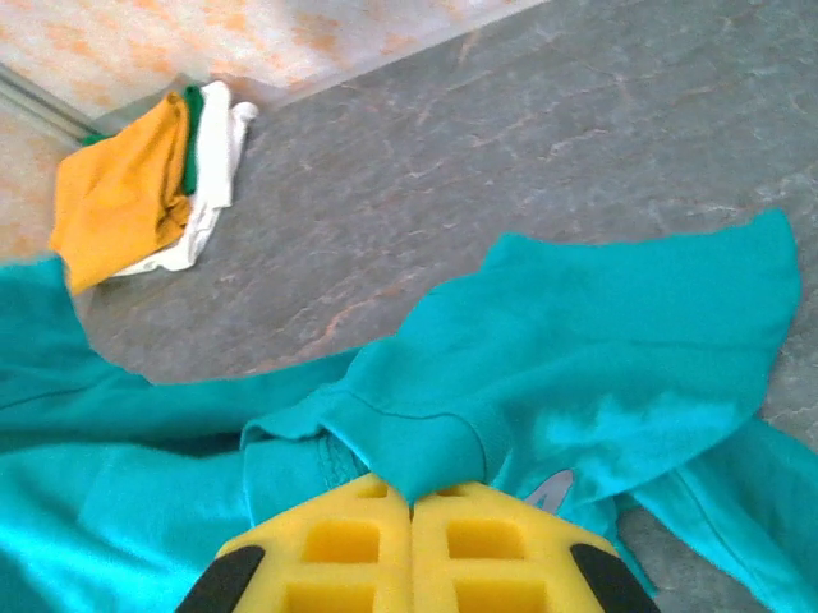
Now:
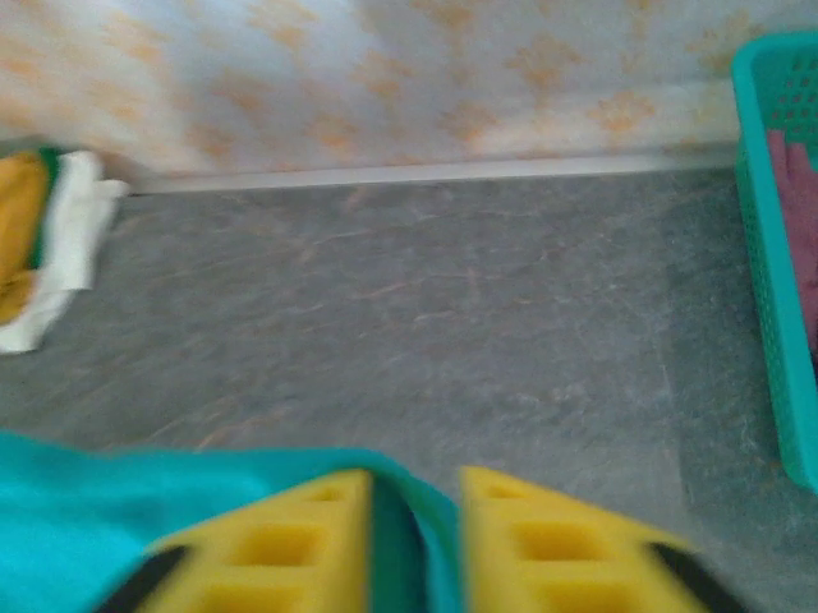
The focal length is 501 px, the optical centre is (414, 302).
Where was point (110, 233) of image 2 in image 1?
[244, 151]
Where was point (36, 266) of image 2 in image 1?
[190, 191]
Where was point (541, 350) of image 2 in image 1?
[733, 143]
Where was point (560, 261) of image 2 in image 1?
[755, 23]
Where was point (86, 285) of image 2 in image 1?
[228, 201]
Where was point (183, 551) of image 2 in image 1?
on the gripper
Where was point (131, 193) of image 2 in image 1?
[259, 113]
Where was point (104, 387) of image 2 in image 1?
[247, 287]
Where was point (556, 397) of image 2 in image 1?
[764, 198]
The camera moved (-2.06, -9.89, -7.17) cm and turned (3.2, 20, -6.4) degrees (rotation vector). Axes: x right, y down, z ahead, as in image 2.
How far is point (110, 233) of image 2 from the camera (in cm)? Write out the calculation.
Same point in image 1: (244, 151)
Lens distortion: small
Without the rotation = (244, 151) rotated by (-3.2, -20, 6.4) degrees = (40, 122)
Shift in y = 122 - 233 = -111 px
Pixels from centre = 122 - 302 = -180 px
Depth = (focal length × move down - pixels from centre × move ahead) / shift = (501 × (-9.89) - (-180) × (-7.17)) / (-111) = (-4954.89 - 1290.6) / (-111) = -6245.49 / (-111) = 56.3 cm
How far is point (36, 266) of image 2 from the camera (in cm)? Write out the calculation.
Same point in image 1: (190, 191)
Lens distortion: small
Without the rotation = (190, 191) rotated by (-3.2, -20, 6.4) degrees = (-47, 154)
Shift in y = 154 - 266 = -112 px
Pixels from centre = 154 - 302 = -148 px
Depth = (focal length × move down - pixels from centre × move ahead) / shift = (501 × (-9.89) - (-148) × (-7.17)) / (-112) = (-4954.89 - 1061.16) / (-112) = -6016.05 / (-112) = 53.7 cm
